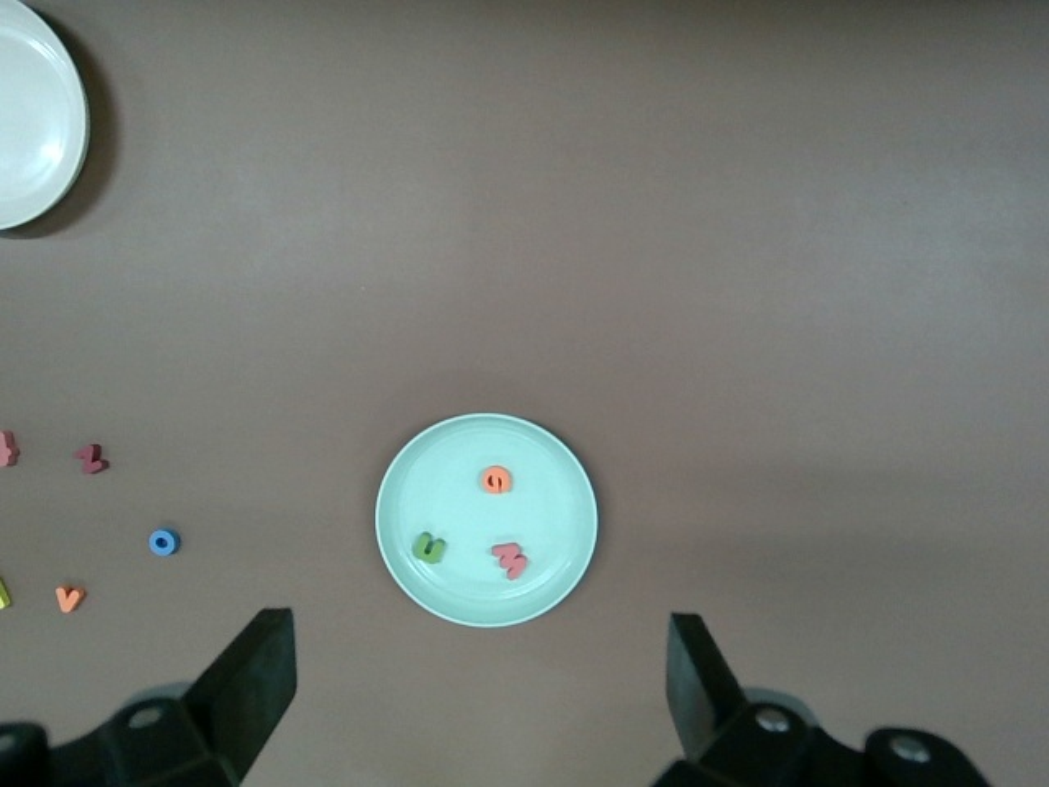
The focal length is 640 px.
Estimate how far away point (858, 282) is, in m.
0.550
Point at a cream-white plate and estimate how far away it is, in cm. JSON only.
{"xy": [41, 89], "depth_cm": 54.8}
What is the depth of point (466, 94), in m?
0.541
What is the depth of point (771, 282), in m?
0.552
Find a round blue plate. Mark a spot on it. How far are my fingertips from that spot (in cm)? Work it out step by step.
Where the fingertips would meet: pixel (486, 627), depth ≈ 16.4 cm
Round blue plate: pixel (443, 523), depth ≈ 58.8 cm
Ahead = object depth − fingertip depth = 58.8 − 16.4 = 42.4 cm
Right of the fingertips ≈ -6.8 cm
Down from the fingertips ≈ 5.9 cm
Straight-line distance = √(ahead² + right² + down²) = √(42.4² + (-6.8)² + 5.9²) = 43.3 cm
